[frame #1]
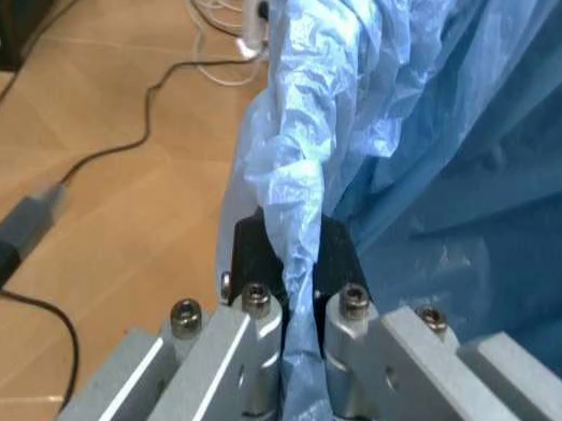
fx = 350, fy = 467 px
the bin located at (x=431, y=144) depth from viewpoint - 179 millimeters
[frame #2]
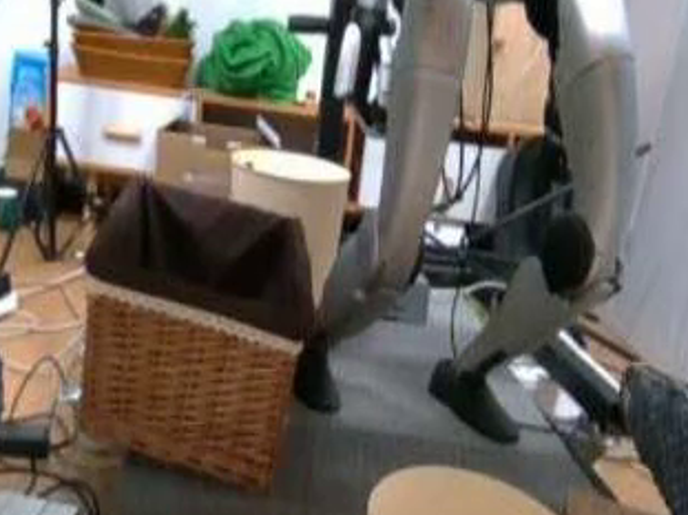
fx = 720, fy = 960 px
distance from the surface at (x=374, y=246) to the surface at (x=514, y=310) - 295 millimeters
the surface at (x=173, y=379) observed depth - 990 millimeters
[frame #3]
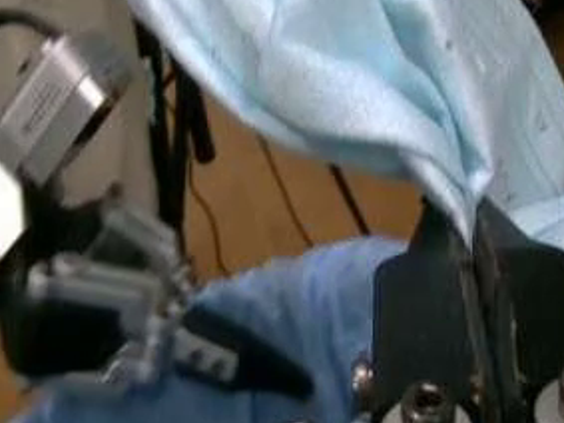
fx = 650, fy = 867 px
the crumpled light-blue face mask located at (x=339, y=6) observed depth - 145 millimeters
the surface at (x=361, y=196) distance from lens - 1742 millimeters
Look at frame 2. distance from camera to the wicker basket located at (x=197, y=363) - 986 millimeters
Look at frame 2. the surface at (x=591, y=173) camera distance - 1157 millimeters
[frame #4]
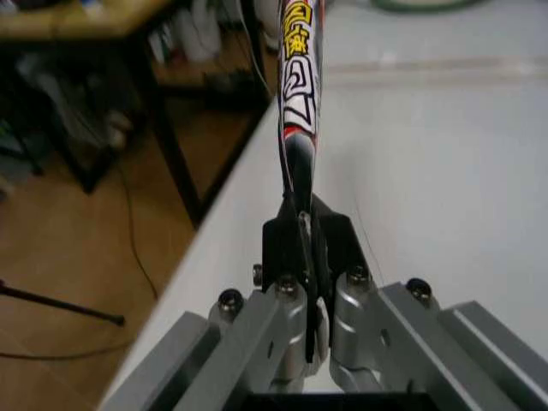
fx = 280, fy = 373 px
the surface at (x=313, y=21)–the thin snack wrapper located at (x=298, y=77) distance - 31 millimeters
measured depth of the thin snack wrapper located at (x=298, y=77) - 150 millimeters
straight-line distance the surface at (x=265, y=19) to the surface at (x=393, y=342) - 2238 millimeters
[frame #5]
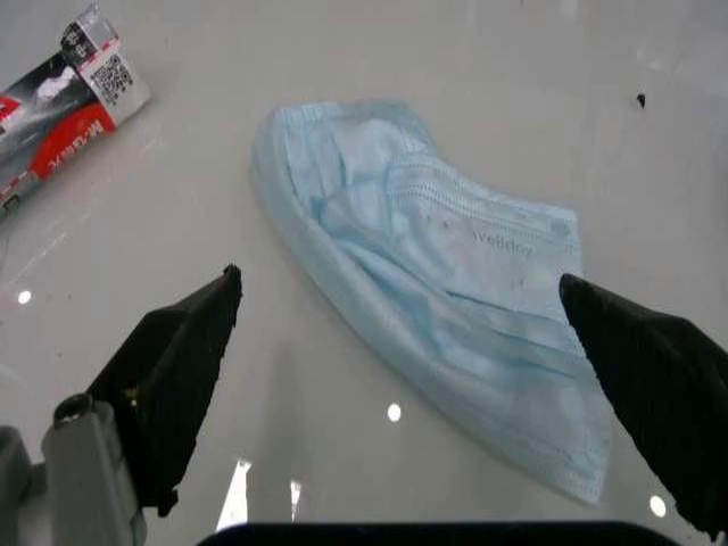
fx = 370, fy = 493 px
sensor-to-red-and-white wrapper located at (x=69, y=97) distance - 181 millimeters
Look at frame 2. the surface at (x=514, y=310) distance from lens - 1272 millimeters
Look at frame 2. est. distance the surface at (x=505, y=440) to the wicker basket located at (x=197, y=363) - 616 millimeters
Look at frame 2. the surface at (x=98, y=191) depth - 2360 millimeters
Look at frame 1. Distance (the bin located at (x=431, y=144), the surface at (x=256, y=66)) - 928 millimeters
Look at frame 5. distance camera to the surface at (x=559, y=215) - 164 millimeters
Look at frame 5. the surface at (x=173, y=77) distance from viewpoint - 221 millimeters
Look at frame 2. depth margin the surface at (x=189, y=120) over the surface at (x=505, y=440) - 992 millimeters
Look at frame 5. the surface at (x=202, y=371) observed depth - 93 millimeters
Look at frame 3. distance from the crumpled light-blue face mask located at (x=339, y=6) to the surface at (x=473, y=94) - 34 millimeters
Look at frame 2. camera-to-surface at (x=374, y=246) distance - 1122 millimeters
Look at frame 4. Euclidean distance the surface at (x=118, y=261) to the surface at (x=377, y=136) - 1383 millimeters
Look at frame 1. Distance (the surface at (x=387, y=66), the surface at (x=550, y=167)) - 100 millimeters
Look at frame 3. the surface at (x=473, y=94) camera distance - 144 millimeters
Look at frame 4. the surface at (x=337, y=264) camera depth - 99 millimeters
